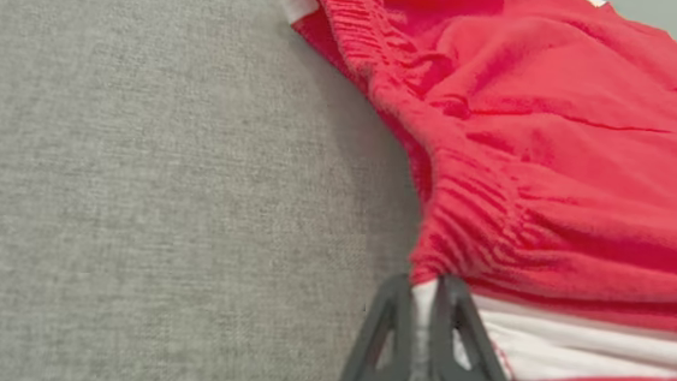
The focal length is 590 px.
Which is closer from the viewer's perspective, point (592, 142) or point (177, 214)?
point (177, 214)

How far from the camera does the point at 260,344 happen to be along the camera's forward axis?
0.447ft

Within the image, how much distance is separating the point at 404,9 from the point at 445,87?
0.172 feet

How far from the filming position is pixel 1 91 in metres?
0.176

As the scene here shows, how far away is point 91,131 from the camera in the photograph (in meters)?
0.173

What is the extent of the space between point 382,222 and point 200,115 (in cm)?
6.6

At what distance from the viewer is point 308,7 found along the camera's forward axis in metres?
0.243

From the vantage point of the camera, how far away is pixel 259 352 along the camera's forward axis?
0.441 feet

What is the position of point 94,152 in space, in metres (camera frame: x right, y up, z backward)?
(-0.065, 0.010, -0.167)

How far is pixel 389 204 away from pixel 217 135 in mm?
56

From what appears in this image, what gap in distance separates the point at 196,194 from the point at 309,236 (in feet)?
0.106

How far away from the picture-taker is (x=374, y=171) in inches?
7.49

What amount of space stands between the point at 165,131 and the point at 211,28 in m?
0.065

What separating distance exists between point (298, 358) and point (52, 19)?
0.145m

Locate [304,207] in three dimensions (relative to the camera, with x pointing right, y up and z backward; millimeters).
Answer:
(-9, -5, -171)

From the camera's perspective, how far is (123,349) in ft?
0.420

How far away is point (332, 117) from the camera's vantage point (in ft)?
0.676

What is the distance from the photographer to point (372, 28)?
215 mm

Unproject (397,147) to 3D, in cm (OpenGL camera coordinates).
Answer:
(2.1, 1.5, -20.3)
